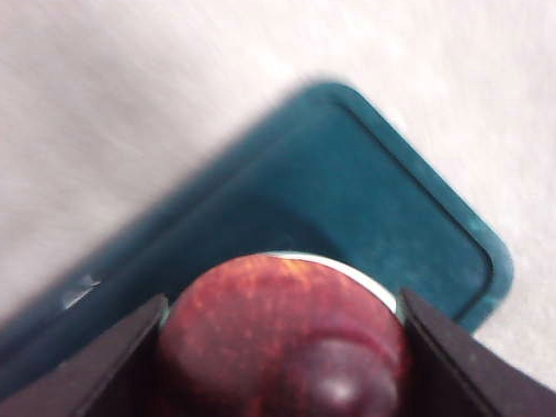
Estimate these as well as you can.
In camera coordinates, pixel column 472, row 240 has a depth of 28.3 cm.
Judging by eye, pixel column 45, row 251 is 26.4 cm from the camera.
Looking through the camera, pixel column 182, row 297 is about 10.7 cm away.
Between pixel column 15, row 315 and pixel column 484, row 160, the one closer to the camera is pixel column 15, row 315.
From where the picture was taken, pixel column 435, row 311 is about 11.0 cm away.
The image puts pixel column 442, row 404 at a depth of 9.1 cm.
